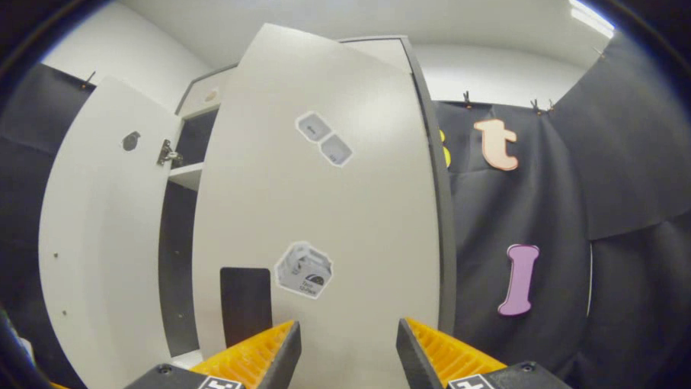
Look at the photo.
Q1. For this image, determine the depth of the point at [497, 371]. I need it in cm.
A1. 5.5

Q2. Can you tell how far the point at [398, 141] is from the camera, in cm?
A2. 29.9

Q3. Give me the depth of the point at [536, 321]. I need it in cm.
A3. 58.1

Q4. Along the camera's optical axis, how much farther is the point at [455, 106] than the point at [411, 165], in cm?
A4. 65.1

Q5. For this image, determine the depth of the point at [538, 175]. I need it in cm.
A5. 73.7

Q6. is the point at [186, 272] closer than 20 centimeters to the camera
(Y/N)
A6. N

